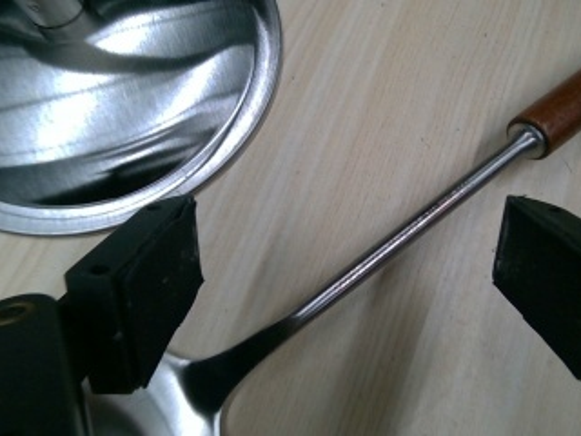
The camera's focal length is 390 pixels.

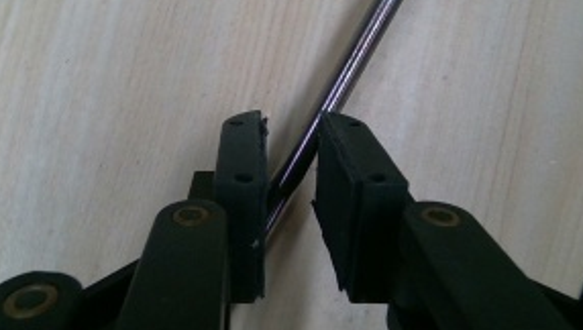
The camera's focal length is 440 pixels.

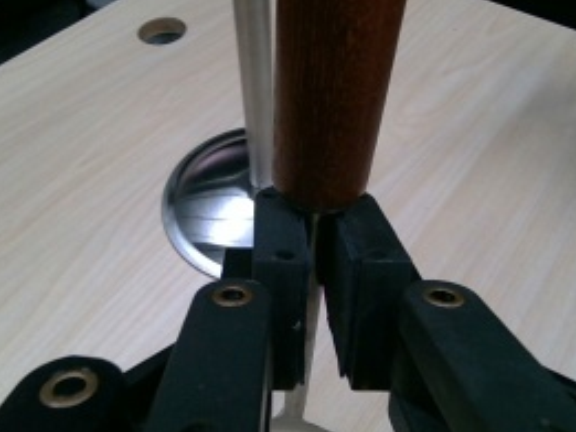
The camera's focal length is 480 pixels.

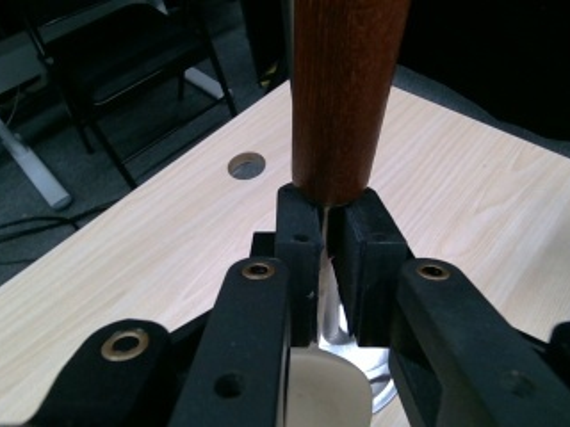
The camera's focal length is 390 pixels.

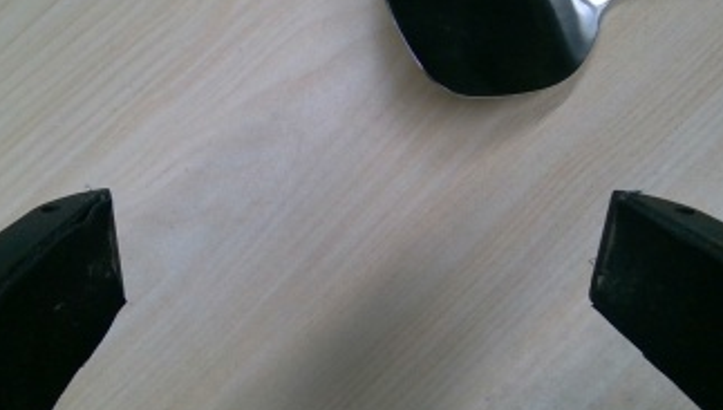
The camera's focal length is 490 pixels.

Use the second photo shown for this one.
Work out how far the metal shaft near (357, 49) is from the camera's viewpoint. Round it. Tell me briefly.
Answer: 12 cm or so.
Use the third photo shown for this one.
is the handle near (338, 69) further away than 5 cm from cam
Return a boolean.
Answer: True
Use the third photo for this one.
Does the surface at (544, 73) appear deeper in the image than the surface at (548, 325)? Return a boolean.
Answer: True
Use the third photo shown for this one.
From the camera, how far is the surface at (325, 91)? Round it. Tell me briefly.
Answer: Roughly 8 cm.
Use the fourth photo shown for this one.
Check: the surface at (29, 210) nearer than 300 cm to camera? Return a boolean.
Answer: True
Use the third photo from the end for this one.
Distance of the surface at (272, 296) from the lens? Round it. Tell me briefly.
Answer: Maybe 8 cm.
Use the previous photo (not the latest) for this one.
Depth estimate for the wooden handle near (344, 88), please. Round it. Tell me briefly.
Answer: Around 7 cm.
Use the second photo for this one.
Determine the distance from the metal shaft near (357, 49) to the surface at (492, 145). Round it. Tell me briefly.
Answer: Close to 5 cm.
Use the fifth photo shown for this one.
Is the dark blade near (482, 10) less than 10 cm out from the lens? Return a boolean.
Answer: False
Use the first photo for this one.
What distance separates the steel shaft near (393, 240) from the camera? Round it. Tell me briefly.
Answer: Around 13 cm.
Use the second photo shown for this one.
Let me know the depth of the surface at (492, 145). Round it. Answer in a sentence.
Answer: It's about 13 cm away.
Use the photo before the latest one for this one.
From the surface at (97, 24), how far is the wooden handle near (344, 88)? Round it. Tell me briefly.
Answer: Somewhere around 144 cm.
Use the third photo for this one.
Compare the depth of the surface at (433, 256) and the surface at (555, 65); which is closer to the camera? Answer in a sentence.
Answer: I'd say the surface at (433, 256).
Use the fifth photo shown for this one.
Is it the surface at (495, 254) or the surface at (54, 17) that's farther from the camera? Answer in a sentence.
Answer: The surface at (54, 17), it's more distant.
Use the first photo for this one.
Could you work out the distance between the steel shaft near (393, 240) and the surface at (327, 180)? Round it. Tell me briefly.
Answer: Best guess: 3 cm.
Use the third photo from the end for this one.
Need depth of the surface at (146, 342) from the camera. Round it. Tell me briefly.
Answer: Approximately 28 cm.
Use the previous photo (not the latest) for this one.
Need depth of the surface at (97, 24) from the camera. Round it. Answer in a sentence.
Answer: It's roughly 124 cm from the lens.
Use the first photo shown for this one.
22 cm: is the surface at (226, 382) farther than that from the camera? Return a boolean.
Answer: False
